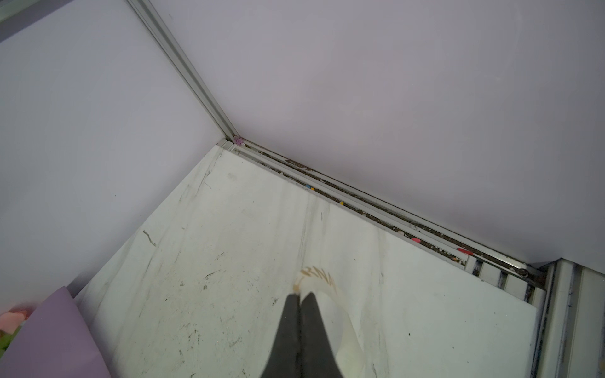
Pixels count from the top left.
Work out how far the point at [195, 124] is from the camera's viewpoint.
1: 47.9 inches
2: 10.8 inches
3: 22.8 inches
3
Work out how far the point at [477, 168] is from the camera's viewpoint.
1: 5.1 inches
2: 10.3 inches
2
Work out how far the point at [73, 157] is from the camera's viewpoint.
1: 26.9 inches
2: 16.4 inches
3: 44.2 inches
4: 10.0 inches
2
